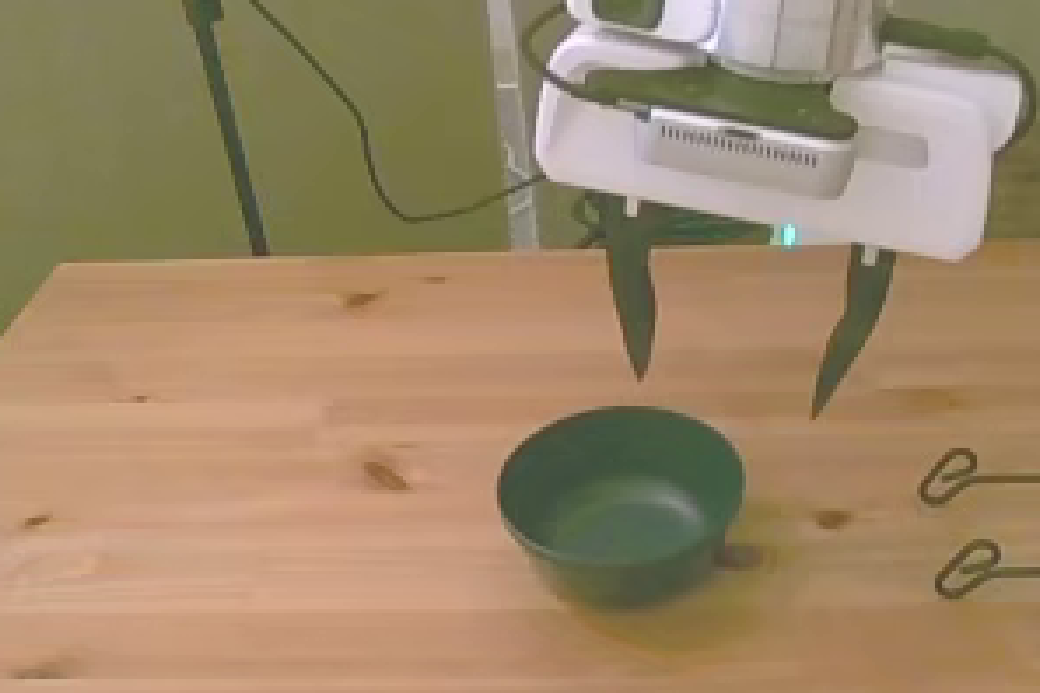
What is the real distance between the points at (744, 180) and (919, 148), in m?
0.075
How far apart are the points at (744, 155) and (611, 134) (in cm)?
5.9
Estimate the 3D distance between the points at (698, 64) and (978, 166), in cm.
12.3
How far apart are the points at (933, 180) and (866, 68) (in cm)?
5.5
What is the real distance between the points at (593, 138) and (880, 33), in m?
0.132
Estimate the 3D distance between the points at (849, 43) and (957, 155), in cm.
6.6
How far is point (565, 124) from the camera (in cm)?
60.2
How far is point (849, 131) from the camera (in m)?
0.574
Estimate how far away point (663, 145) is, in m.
0.595
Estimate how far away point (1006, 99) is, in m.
0.563
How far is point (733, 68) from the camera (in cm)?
56.0
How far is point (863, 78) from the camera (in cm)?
55.9
